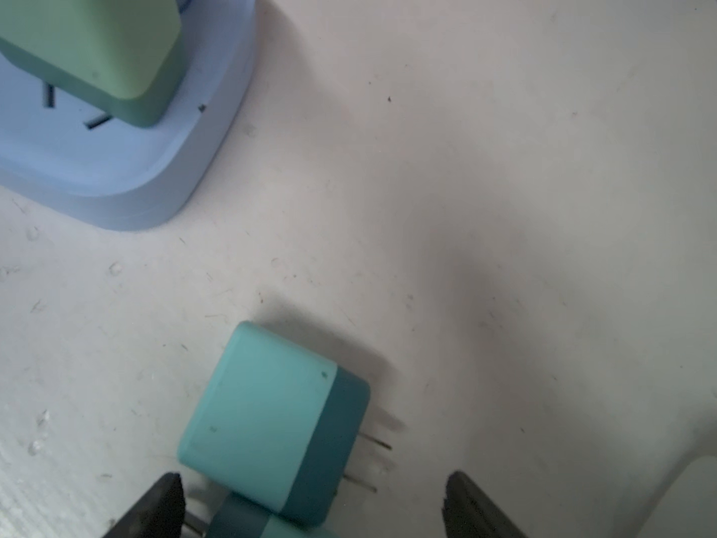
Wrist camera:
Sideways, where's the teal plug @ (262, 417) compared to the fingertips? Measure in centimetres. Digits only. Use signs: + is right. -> -1.3
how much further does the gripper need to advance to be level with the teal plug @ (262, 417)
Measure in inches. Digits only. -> 0.3
